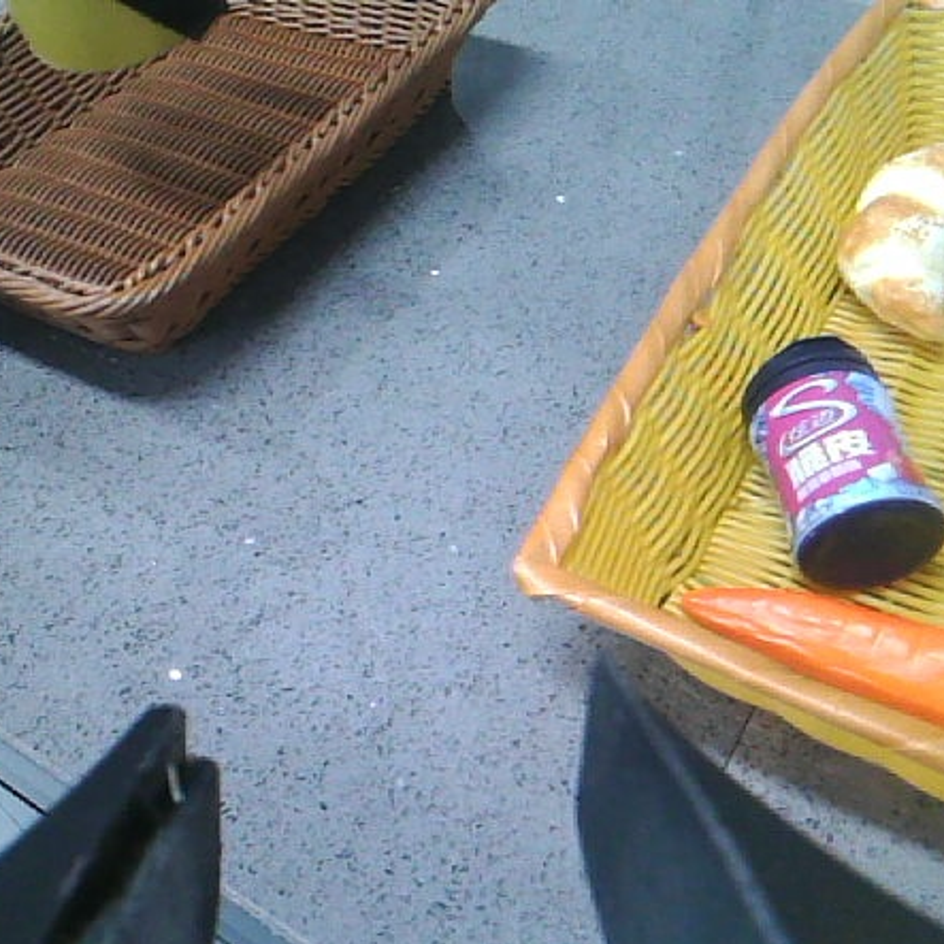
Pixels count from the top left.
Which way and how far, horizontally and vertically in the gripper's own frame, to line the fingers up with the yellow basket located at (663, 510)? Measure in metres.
0.096 metres to the right, then 0.064 metres down
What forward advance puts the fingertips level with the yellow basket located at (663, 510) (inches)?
9.4 inches
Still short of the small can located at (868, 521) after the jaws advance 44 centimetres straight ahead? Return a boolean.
false
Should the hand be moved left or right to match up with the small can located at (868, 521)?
right
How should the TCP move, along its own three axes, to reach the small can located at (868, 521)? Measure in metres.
0.152 metres to the right, then 0.056 metres down, then 0.211 metres forward
